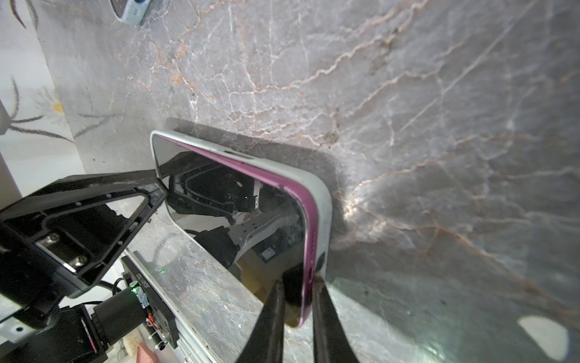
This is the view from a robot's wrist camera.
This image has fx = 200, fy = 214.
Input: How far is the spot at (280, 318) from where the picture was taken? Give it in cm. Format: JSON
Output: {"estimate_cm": 7.4}
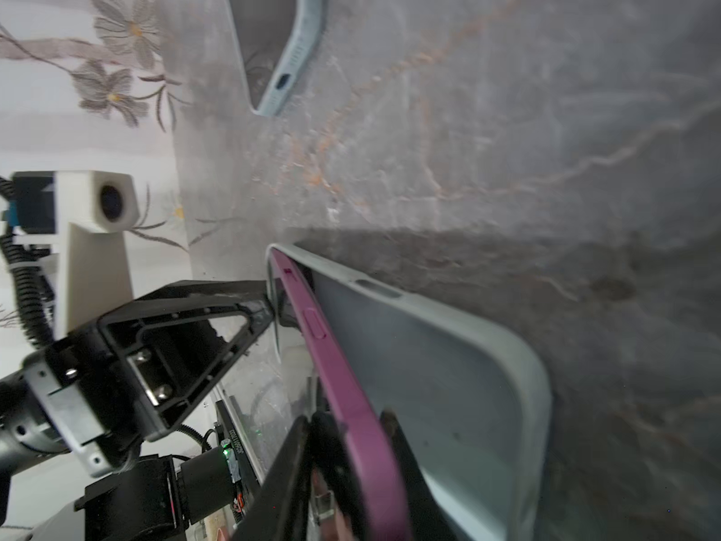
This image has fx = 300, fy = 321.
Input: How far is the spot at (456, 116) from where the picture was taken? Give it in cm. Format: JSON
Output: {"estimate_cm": 7.9}
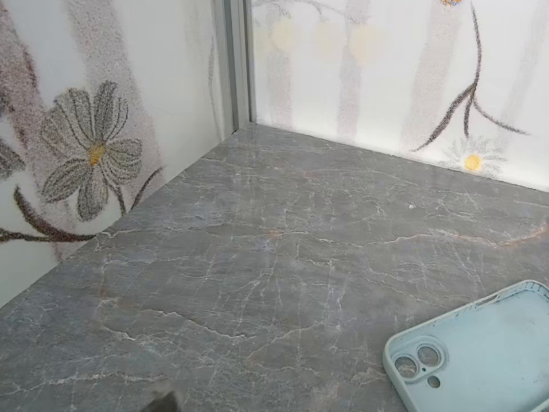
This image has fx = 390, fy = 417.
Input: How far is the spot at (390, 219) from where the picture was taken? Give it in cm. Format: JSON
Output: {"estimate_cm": 34.9}
